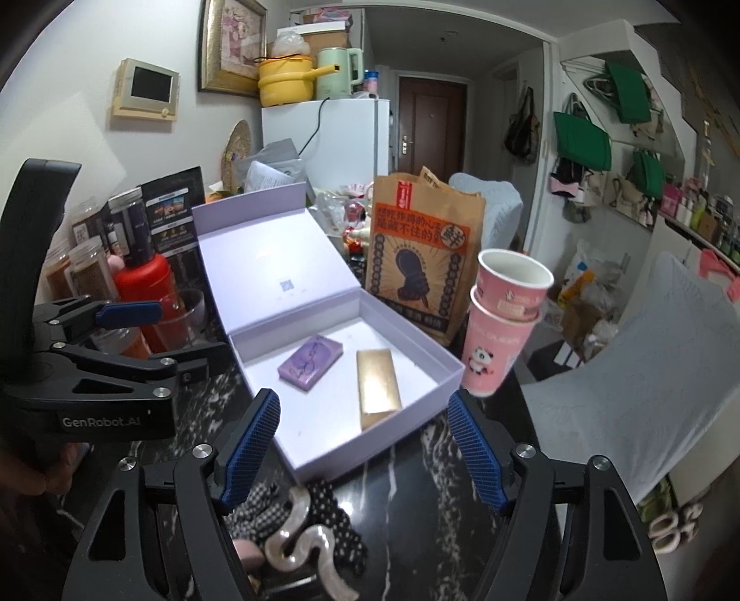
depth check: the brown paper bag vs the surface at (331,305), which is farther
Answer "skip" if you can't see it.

I think the surface at (331,305).

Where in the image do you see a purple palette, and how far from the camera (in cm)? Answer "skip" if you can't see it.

(311,362), 36.8 centimeters

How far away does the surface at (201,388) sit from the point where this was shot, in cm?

The depth is 34.4 centimeters.

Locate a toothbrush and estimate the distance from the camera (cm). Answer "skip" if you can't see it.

skip

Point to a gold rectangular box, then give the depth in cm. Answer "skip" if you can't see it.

(378,389), 30.6 centimeters

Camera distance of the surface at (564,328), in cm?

Looks like 149.7 centimeters.

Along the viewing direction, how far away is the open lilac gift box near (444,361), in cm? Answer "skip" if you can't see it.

I'd estimate 33.7 centimeters.

